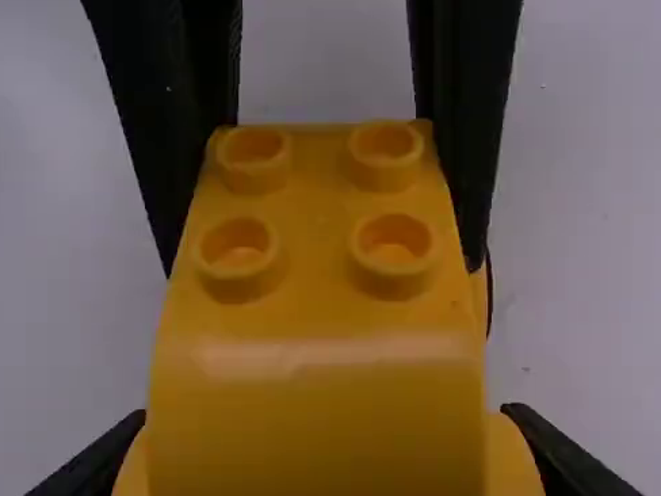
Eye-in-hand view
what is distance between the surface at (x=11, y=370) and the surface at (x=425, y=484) About 10.3 centimetres
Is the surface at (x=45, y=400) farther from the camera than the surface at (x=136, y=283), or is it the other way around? The surface at (x=136, y=283)
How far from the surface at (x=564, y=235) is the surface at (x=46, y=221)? About 14.5 centimetres
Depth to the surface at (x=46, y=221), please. About 15.1 centimetres
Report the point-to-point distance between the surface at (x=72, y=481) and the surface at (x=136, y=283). About 7.4 centimetres
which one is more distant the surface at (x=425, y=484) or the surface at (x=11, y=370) The surface at (x=11, y=370)
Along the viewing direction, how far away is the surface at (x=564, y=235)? About 14.4 centimetres
